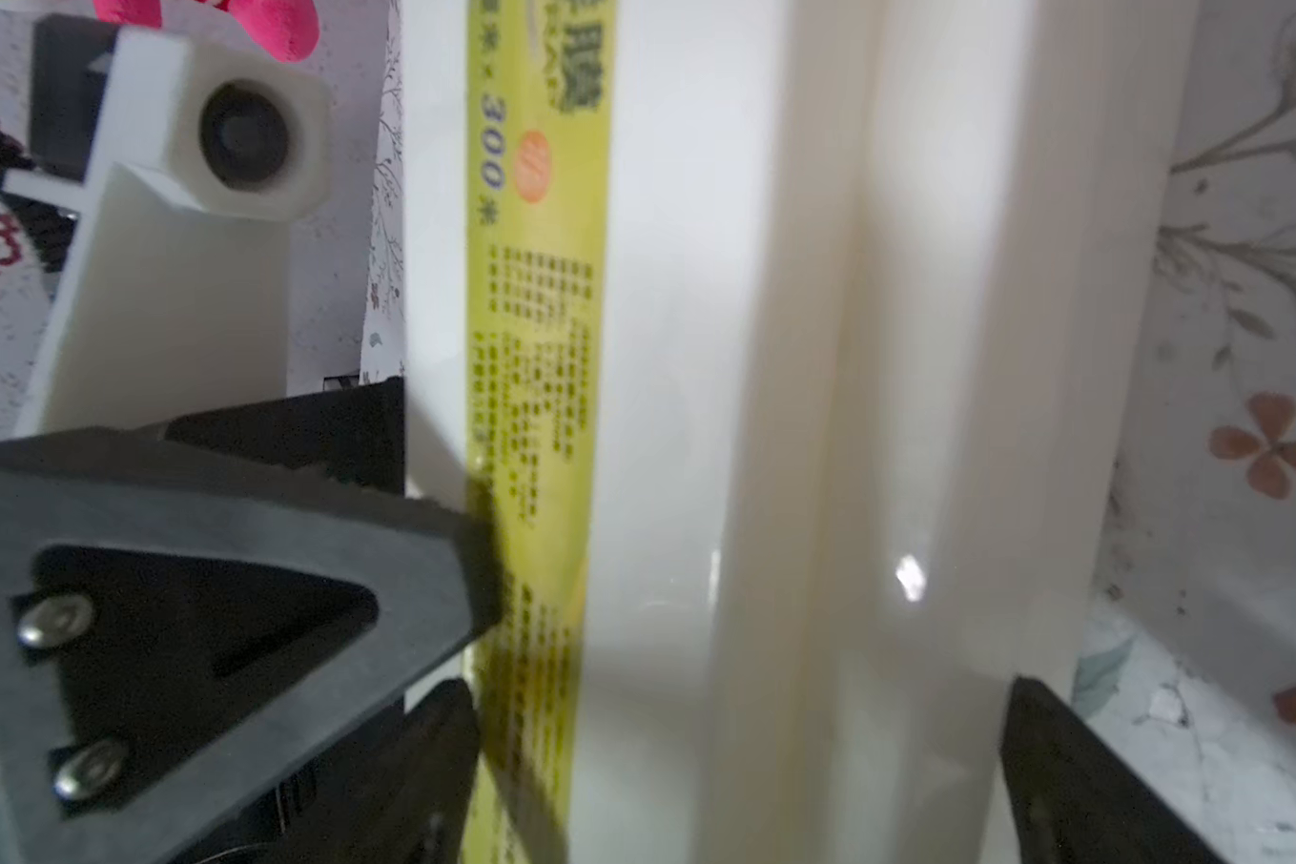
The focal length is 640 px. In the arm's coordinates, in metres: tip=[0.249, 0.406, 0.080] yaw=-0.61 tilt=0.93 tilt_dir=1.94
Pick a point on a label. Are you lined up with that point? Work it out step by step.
Label: pixel (538, 293)
Going straight down, the gripper lands at: (741, 721)
Offset right in the image: about -0.008 m
Offset up in the image: about 0.058 m
Image right, in the arm's axes = (cos(yaw), sin(yaw)) = (cos(-0.61), sin(-0.61)) = (0.820, -0.573)
Image up, in the arm's axes = (-sin(yaw), cos(yaw)) = (0.573, 0.820)
Move = offset right * image right + offset up * image up = -0.008 * (0.820, -0.573) + 0.058 * (0.573, 0.820) = (0.027, 0.052) m
Goal = tip + move = (0.249, 0.406) + (0.027, 0.052) = (0.276, 0.458) m
Length of the move = sqrt(0.027^2 + 0.052^2) = 0.059 m
Lined up (within 0.02 m)? 0.059 >= 0.02, so no
